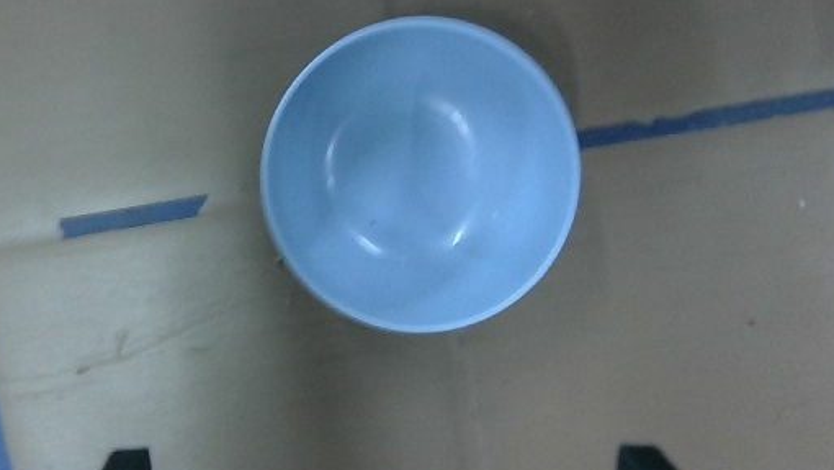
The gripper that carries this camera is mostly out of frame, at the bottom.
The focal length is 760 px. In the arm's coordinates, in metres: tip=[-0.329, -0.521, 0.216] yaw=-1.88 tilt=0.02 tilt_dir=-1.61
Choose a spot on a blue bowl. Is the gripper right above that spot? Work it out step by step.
Blue bowl: at (421, 159)
Going straight down, the gripper lands at: (348, 268)
Error right in the image ~ 0.036 m
Error up in the image ~ 0.047 m
Image right, in the arm's axes = (cos(yaw), sin(yaw)) = (cos(-1.88), sin(-1.88)) = (-0.304, -0.953)
Image up, in the arm's axes = (-sin(yaw), cos(yaw)) = (0.953, -0.304)
Move = error right * image right + error up * image up = 0.036 * (-0.304, -0.953) + 0.047 * (0.953, -0.304) = (0.034, -0.049) m
Target = tip + move = (-0.329, -0.521) + (0.034, -0.049) = (-0.295, -0.570) m
Distance to move = sqrt(0.034**2 + (-0.049)**2) = 0.060 m
Lined up (within 0.02 m)? 0.060 >= 0.02, so no
